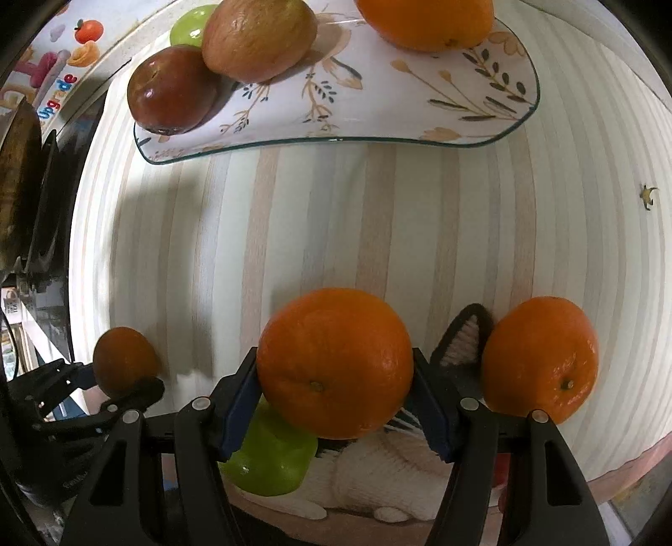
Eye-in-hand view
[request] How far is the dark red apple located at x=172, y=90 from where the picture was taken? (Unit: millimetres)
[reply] About 92 mm
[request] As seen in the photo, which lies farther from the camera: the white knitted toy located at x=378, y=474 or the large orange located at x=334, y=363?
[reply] The white knitted toy
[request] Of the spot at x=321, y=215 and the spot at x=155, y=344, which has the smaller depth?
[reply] The spot at x=321, y=215
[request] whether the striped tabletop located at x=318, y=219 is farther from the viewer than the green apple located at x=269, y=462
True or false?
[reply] True
